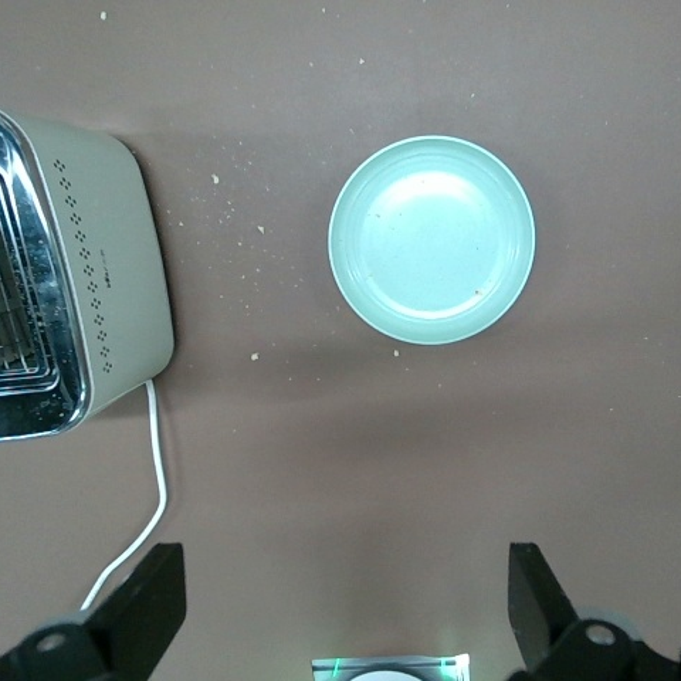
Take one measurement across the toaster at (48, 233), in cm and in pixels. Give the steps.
True span ≈ 24.1 cm
Opposite edges: (48, 122), (48, 434)
Span in the image = 434 − 122 = 312 px
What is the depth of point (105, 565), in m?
0.662
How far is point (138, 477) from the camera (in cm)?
63.1
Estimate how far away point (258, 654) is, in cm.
68.5
